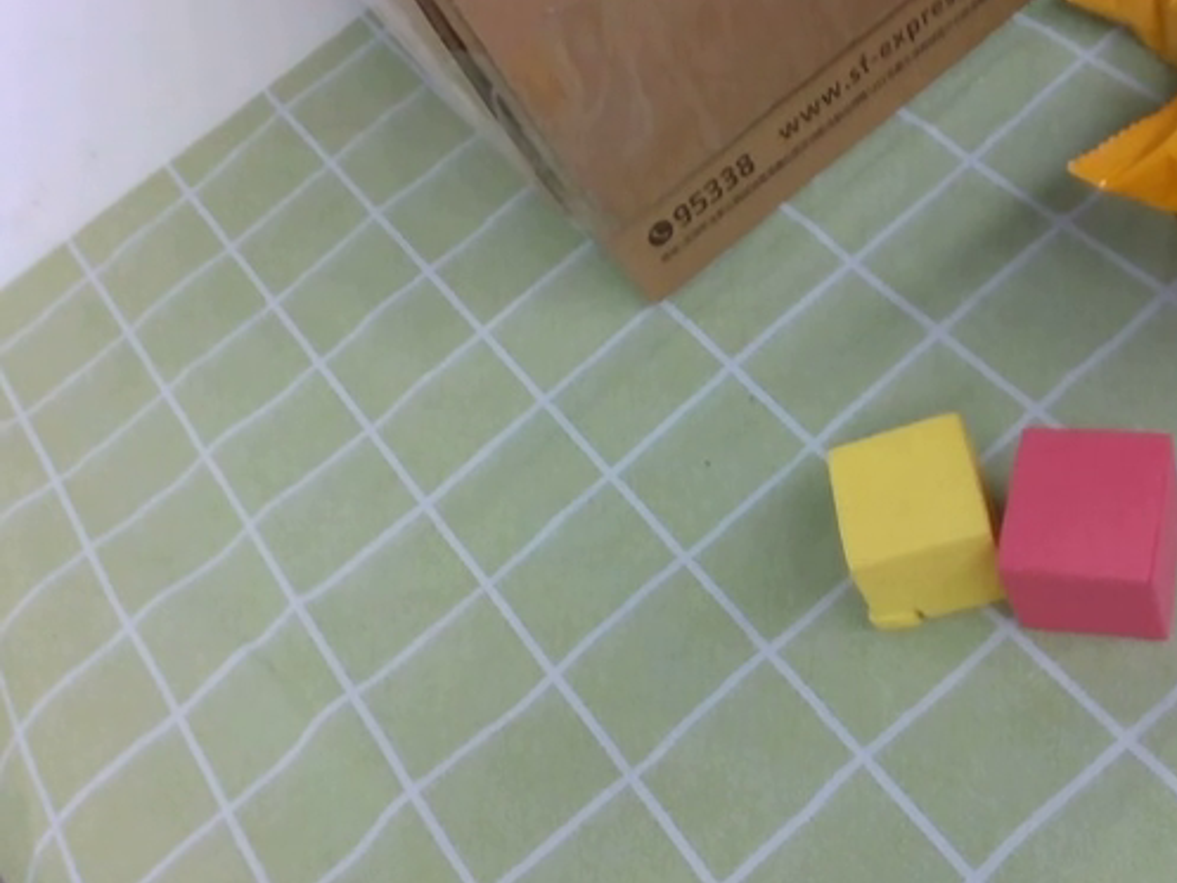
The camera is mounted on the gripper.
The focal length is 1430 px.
The pink block at pixel 1092,529 lies at roughly 13 inches from the camera.
From the viewpoint of this photo, the yellow cube at pixel 908,488 is 14 inches away.
Relative to the camera, the box at pixel 676,46 sits at a depth of 15 inches.
The segment joining the box at pixel 676,46 and the pink block at pixel 1092,529 has a length of 7 inches.
